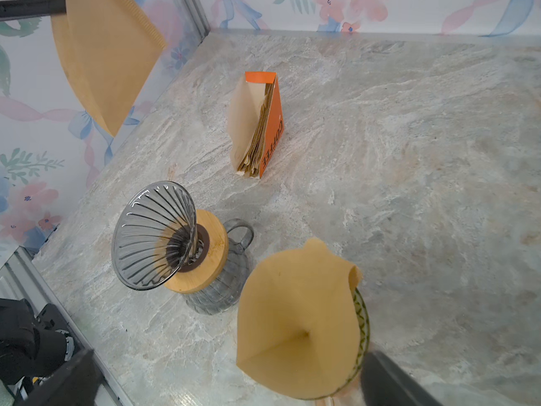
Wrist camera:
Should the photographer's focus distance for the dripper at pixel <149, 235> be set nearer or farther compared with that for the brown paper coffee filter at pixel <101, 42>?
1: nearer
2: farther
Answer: 2
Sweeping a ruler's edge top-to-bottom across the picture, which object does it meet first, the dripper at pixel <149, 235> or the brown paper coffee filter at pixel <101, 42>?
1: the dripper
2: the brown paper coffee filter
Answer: 2
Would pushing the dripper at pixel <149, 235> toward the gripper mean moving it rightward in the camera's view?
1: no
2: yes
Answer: 2
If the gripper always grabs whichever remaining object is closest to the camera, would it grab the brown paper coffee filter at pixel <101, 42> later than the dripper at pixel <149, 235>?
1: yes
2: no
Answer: 2
